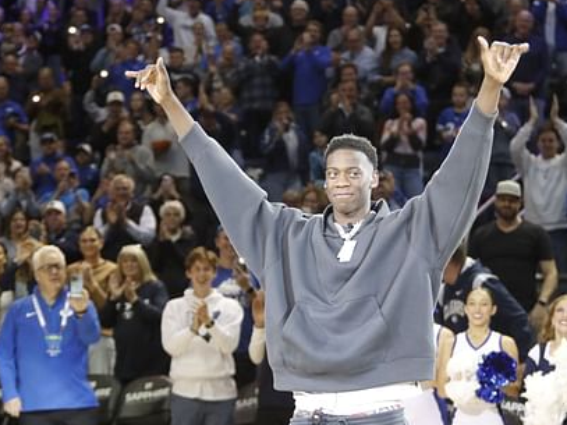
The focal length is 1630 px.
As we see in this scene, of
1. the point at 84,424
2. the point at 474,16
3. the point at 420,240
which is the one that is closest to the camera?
the point at 420,240

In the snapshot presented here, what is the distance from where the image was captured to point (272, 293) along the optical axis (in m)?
5.40

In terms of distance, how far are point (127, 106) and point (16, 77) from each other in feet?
5.99

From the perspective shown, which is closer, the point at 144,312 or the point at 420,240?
the point at 420,240

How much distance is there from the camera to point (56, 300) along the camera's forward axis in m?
11.8

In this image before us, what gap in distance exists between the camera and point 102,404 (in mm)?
12626

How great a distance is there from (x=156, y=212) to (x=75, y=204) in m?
0.90

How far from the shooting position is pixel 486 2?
1753 cm

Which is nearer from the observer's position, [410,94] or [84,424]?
[84,424]

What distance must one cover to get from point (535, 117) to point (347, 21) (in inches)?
122

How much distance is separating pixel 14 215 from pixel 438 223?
10.1 meters

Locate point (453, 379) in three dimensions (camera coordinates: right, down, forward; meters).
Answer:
(1.11, 1.09, 10.59)

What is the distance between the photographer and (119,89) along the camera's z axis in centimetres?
1800

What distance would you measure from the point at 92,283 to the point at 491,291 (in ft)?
11.2

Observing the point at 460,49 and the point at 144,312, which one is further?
the point at 460,49

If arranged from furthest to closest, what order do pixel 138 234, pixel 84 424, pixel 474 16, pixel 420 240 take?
pixel 474 16 > pixel 138 234 > pixel 84 424 > pixel 420 240

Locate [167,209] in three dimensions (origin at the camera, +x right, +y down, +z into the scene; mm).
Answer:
(-1011, -25, 14269)

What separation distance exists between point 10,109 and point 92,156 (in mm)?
1689

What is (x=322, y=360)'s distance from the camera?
16.9 ft

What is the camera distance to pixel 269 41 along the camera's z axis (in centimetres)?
1770

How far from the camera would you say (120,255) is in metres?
13.1

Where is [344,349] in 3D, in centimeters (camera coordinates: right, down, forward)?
(19, 43, 515)

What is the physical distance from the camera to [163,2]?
63.9ft
